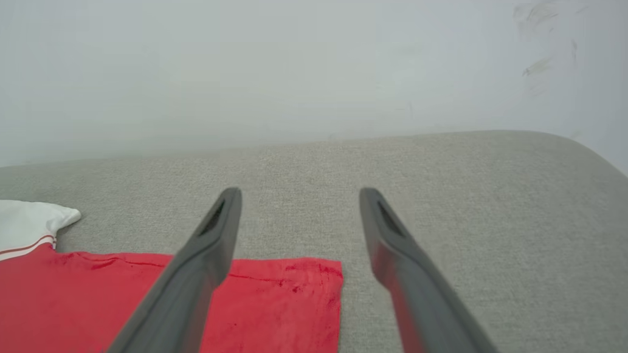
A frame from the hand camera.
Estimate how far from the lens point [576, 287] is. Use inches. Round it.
It's roughly 9 in from the lens.

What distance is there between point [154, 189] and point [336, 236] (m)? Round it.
Best guess: 0.24 m.

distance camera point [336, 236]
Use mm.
268 mm.

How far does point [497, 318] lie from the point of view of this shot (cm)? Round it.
The camera is 20 cm from point [497, 318].

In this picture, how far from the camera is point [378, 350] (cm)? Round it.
Somewhere near 19 cm.

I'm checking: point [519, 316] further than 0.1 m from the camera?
Yes.

